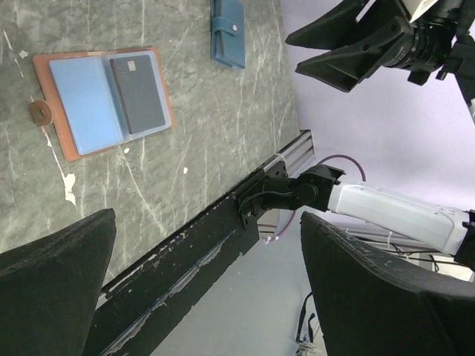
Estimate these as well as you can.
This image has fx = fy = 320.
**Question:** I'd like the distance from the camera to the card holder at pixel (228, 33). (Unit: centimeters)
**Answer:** It's 50.9cm away.

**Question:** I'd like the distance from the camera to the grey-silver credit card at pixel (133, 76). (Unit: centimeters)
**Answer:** It's 37.2cm away.

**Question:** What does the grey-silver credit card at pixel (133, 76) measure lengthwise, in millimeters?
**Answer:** Around 85mm, longest side.

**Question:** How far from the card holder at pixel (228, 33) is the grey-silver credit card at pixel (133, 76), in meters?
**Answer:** The distance is about 0.211m.

